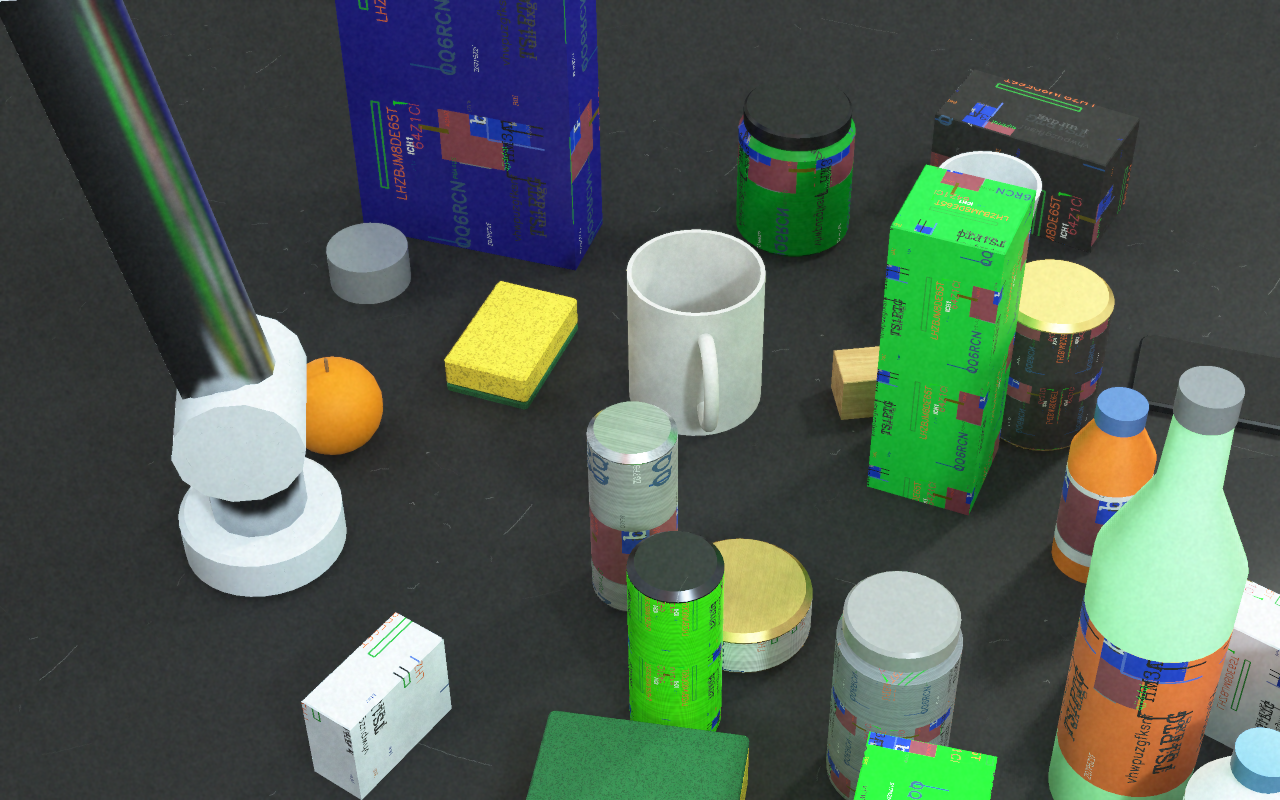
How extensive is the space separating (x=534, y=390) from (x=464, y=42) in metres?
0.24

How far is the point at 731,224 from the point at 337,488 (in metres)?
0.41

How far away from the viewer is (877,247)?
150.3 centimetres

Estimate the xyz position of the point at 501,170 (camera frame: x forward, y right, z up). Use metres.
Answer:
(1.446, -0.100, 0.165)

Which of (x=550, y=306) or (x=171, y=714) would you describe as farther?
(x=550, y=306)

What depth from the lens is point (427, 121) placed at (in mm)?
1438

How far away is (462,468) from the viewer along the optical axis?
1.33 metres

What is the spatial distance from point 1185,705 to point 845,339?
46.2 centimetres

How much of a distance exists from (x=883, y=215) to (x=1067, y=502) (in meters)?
0.38

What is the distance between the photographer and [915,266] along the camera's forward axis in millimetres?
1182

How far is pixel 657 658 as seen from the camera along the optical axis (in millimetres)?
1099

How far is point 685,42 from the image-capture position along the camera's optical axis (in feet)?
5.64

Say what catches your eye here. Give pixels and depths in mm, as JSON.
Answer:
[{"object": "jar", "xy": [795, 166], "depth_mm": 1433}, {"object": "cylinder", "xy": [368, 263], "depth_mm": 1448}]

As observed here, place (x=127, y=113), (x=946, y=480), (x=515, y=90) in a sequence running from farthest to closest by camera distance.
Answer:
(x=515, y=90) > (x=946, y=480) > (x=127, y=113)

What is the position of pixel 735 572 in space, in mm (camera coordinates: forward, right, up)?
(1210, 58, -104)

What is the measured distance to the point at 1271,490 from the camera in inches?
50.99

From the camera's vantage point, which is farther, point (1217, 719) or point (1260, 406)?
point (1260, 406)

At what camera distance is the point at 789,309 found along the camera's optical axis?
57.09 inches
